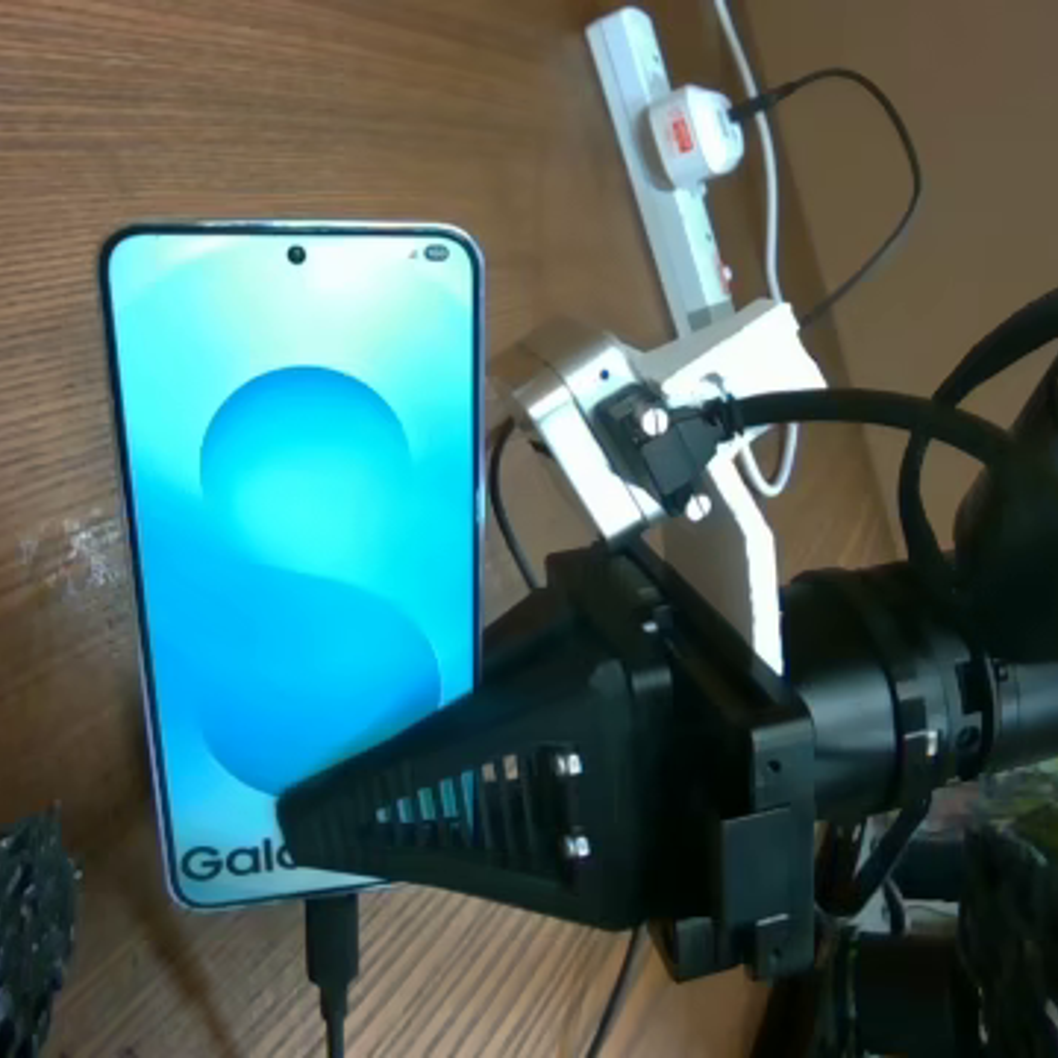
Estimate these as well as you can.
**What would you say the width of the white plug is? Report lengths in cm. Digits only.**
4.6

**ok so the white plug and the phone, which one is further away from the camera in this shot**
white plug

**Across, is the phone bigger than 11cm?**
Nope

